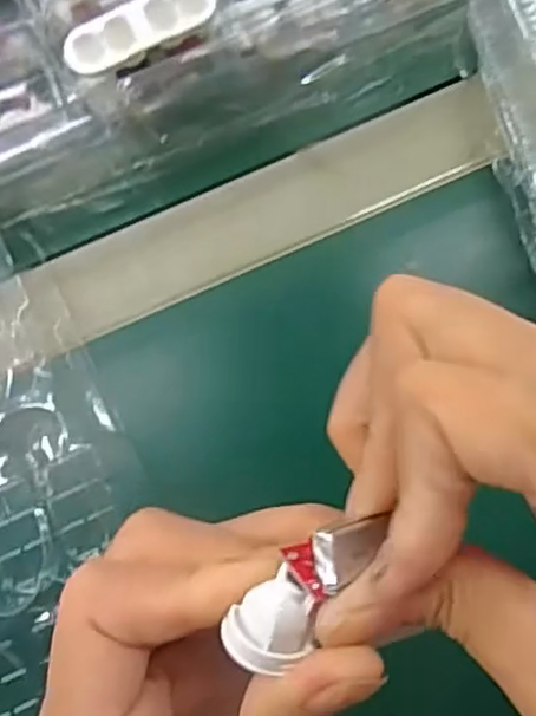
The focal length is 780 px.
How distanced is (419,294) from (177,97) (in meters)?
0.251

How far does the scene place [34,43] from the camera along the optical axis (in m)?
0.371

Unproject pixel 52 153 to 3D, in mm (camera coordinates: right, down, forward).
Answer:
(-93, -90, 360)

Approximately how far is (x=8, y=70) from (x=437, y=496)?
31.6 cm

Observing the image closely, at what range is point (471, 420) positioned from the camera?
13.4cm

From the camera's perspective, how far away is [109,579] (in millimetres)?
173

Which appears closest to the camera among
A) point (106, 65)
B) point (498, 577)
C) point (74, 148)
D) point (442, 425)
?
point (442, 425)

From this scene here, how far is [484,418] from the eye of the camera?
134mm

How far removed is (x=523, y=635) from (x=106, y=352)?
25.4 centimetres

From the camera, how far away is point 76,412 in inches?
14.31

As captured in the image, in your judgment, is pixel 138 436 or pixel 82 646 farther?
pixel 138 436

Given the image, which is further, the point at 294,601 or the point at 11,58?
the point at 11,58

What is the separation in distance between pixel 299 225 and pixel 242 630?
231mm

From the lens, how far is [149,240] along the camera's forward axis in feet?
1.199

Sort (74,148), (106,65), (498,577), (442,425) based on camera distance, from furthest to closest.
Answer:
(74,148) → (106,65) → (498,577) → (442,425)

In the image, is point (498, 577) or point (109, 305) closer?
point (498, 577)

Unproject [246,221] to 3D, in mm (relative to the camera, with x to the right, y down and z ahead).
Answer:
(-9, -62, 363)

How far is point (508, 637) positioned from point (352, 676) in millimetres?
32

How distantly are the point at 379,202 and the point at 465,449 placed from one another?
243mm

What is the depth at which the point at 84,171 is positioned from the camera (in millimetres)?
370

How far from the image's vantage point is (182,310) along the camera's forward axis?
1.201ft

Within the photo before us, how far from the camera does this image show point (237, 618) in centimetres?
16.8

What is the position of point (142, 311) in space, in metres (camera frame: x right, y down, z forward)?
(-0.055, -0.021, 0.365)
